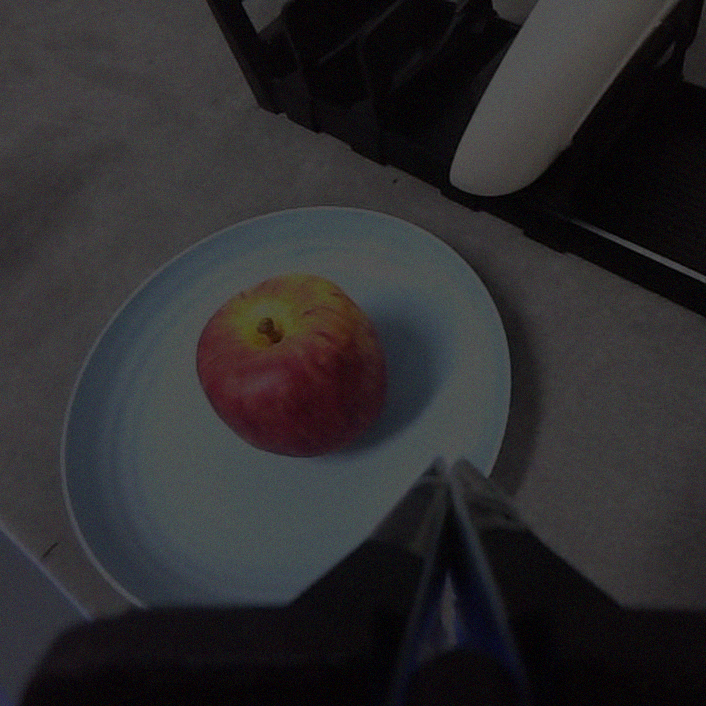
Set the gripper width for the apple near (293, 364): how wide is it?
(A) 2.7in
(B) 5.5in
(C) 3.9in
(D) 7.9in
(A)

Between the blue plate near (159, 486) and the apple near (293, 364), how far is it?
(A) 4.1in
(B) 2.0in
(A)

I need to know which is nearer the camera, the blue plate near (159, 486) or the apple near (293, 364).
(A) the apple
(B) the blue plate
(A)

